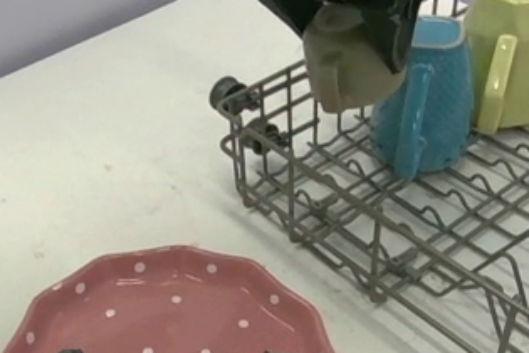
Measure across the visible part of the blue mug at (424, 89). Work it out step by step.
Actual span: about 11.9 cm
Edges: (424, 17), (424, 172)
Apparent span = 172 - 17 = 155 px
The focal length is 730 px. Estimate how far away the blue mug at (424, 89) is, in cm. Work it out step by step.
Distance = focal length * actual span / apparent span = 730 * 11.9 / 155 = 56.0 cm
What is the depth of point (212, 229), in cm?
59.5
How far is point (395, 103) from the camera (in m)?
0.569
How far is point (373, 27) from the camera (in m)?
0.426
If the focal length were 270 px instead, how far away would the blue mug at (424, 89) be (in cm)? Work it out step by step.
Distance = focal length * actual span / apparent span = 270 * 11.9 / 155 = 20.7 cm
